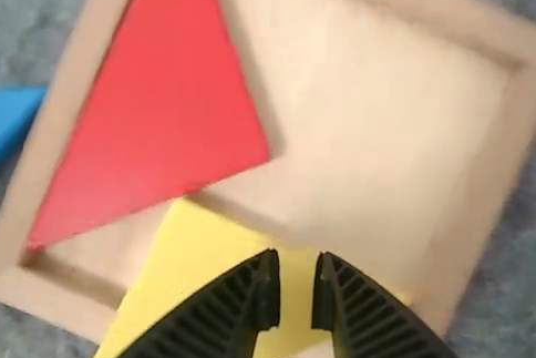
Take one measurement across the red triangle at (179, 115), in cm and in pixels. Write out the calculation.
Real size: about 4.8 cm
Edge pixels: (97, 79), (267, 153)
Apparent size = sqrt((267 - 97)^2 + (153 - 79)^2) = 185 px
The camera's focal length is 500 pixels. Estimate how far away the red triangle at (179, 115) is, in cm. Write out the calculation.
Distance = focal length * real size / apparent size = 500 * 4.8 / 185 = 13.0 cm
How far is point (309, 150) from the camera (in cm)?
14.0
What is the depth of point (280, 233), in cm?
14.0
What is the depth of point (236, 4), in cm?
13.8
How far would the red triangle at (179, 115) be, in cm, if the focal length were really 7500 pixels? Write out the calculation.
Distance = focal length * real size / apparent size = 7500 * 4.8 / 185 = 194.6 cm
